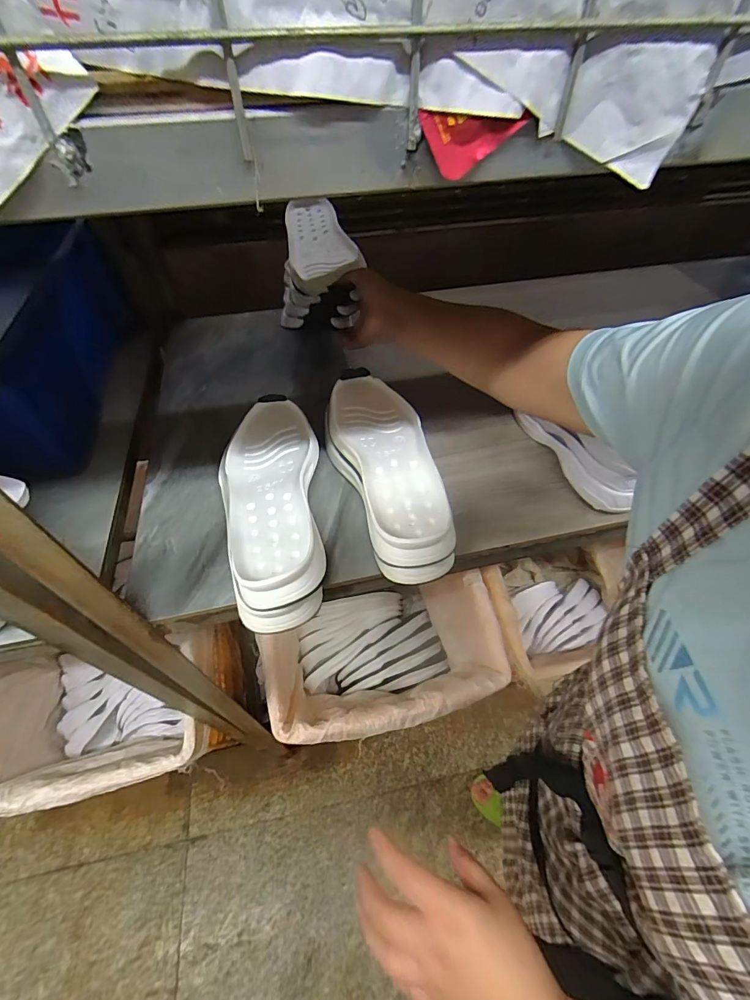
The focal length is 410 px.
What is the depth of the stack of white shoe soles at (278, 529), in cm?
48.2
